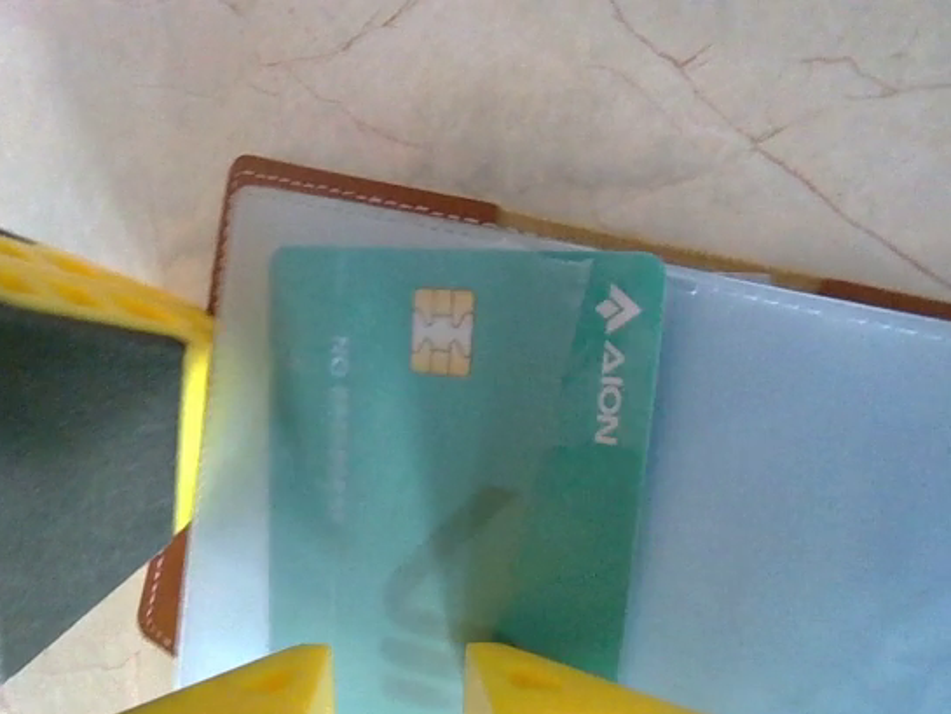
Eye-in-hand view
Along the gripper's forward direction, how far do the fingertips have left to the teal card at (360, 437) in cm? Number only. -> 1.8
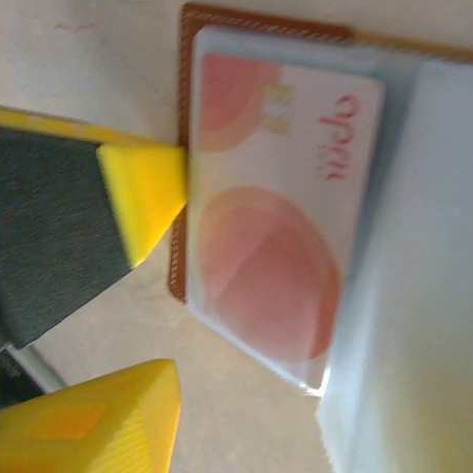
Along the gripper's forward direction, how far do the fingertips have left to the red card at (276, 225) in cm? Number only. -> 2.9
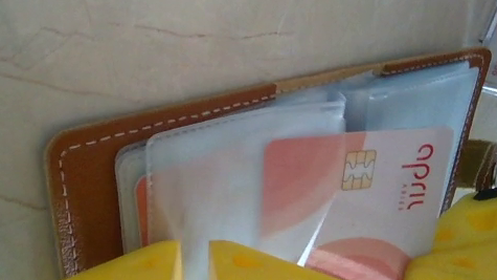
Along the gripper's forward direction, how far do the fingertips have left to the red card at (396, 189) in cm? Number only. -> 2.5
